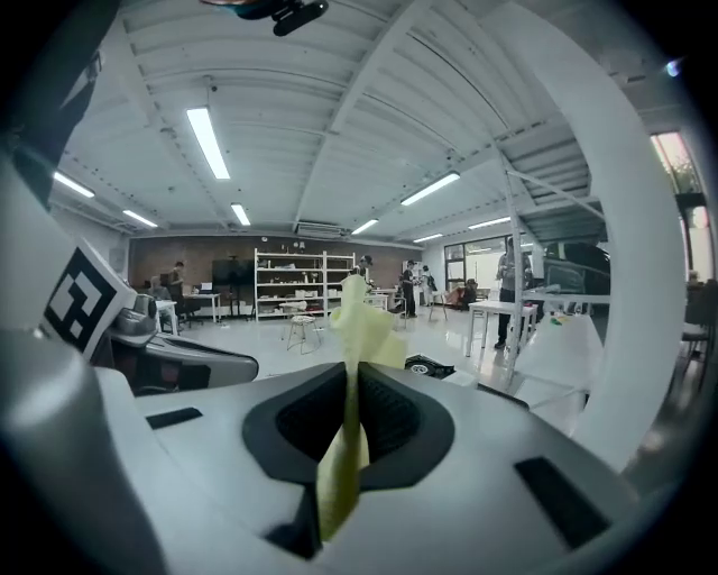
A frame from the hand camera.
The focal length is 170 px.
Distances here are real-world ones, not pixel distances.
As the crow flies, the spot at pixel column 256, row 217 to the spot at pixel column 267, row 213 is 40 centimetres.
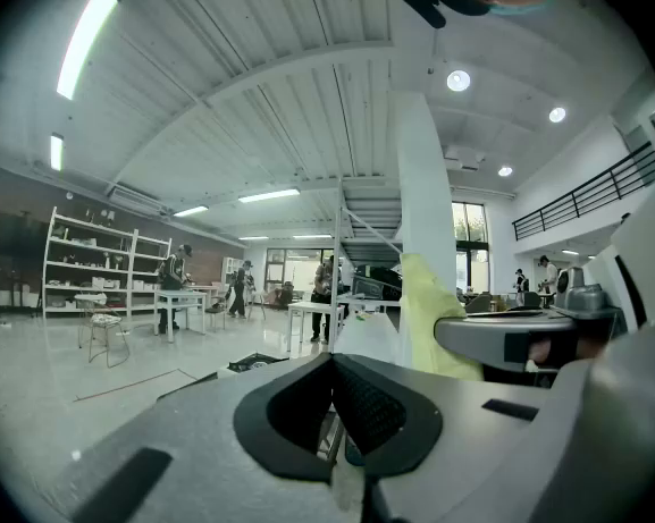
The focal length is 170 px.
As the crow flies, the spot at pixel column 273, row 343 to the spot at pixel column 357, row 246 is 242 centimetres.
